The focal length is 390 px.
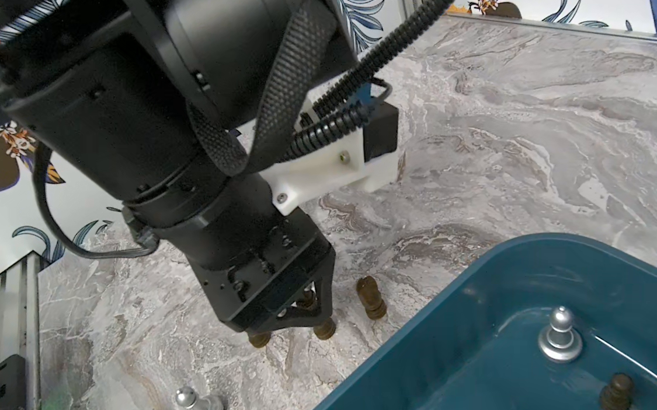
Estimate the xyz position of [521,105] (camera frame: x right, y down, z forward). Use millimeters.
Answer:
(218, -103, 439)

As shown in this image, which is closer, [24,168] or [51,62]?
[51,62]

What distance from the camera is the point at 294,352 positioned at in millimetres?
310

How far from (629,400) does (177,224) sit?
247 mm

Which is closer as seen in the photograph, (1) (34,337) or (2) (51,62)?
(2) (51,62)

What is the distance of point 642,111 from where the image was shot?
1.195 feet

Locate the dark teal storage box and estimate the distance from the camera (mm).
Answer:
(486,268), 233 mm

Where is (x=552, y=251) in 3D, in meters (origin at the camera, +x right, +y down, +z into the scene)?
(0.138, 0.027, 0.229)

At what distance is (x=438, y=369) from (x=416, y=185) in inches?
8.01

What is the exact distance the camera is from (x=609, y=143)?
0.351 m

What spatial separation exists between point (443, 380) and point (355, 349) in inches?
2.88

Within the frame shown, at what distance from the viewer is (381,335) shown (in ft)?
0.962

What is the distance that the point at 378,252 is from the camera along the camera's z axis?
1.170 ft

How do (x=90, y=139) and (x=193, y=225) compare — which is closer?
(x=90, y=139)

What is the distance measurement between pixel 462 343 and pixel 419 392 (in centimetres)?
4.1

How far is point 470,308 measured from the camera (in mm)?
238

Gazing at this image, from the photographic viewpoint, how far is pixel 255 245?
0.651 ft

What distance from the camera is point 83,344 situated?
1.344 feet
